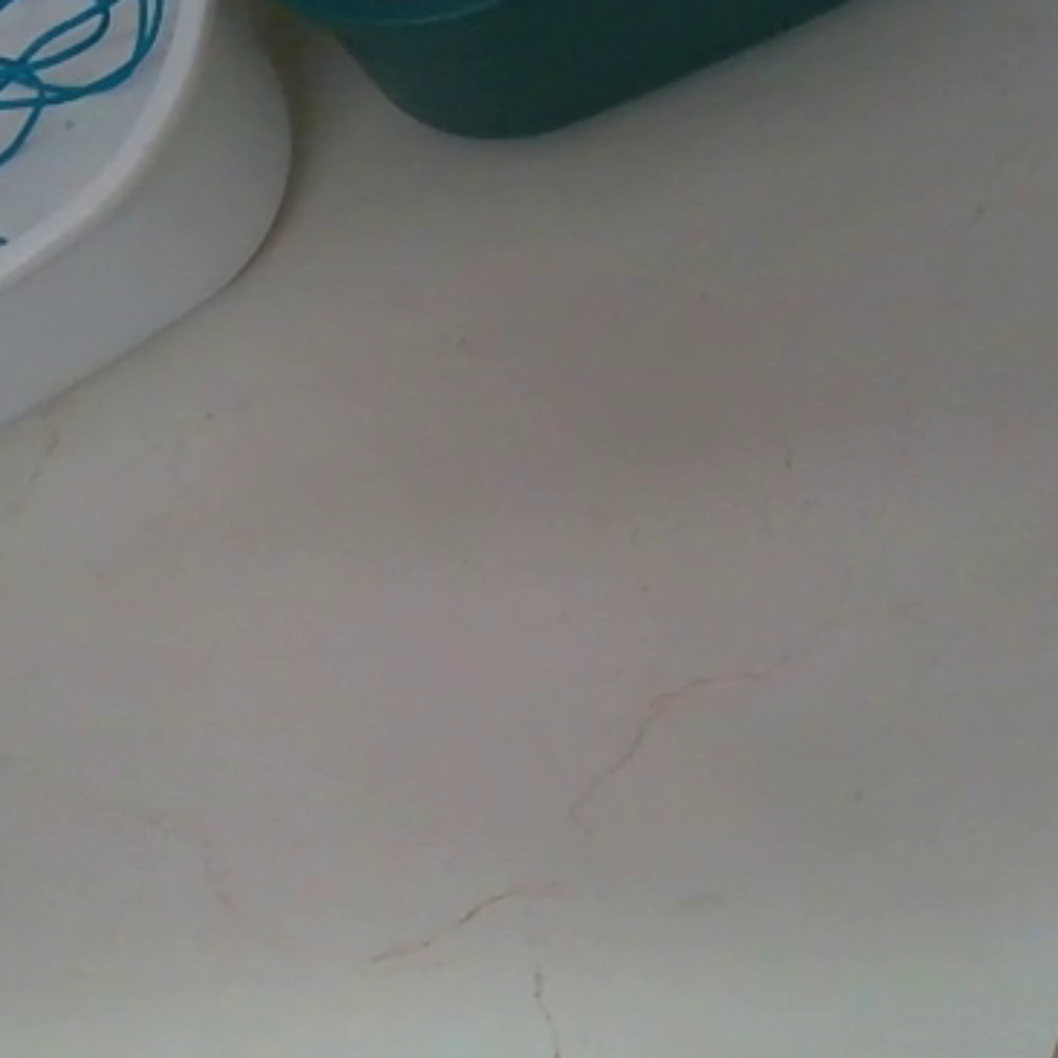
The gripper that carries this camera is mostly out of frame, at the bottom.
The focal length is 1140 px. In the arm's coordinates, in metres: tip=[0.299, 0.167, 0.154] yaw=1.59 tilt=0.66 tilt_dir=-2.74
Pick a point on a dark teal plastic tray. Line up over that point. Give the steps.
Dark teal plastic tray: at (495, 50)
Where the gripper would land: (679, 907)
Gap right in the image ~ -0.024 m
Gap up in the image ~ 0.155 m
Image right, in the arm's axes = (cos(yaw), sin(yaw)) = (cos(1.59), sin(1.59)) = (-0.019, 1.000)
Image up, in the arm's axes = (-sin(yaw), cos(yaw)) = (-1.000, -0.019)
Move = gap right * image right + gap up * image up = -0.024 * (-0.019, 1.000) + 0.155 * (-1.000, -0.019) = (-0.155, -0.027) m
Goal = tip + move = (0.299, 0.167) + (-0.155, -0.027) = (0.144, 0.140) m
Length of the move = sqrt((-0.155)**2 + (-0.027)**2) = 0.157 m
Lined up before moving (within 0.02 m)? 0.157 >= 0.02, so no
